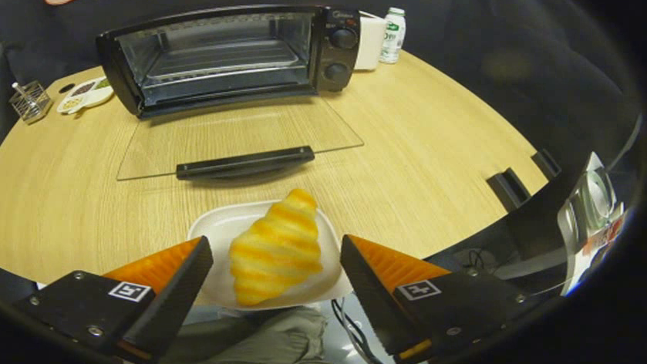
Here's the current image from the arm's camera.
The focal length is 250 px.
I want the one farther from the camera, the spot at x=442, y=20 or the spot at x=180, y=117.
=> The spot at x=442, y=20
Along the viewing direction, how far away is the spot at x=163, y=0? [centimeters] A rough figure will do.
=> 47 cm
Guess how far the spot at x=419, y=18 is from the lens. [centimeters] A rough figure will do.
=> 81 cm
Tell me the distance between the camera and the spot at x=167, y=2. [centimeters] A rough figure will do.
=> 49 cm
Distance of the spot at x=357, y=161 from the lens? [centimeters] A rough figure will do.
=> 32 cm
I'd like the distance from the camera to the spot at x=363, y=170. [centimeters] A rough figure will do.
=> 32 cm
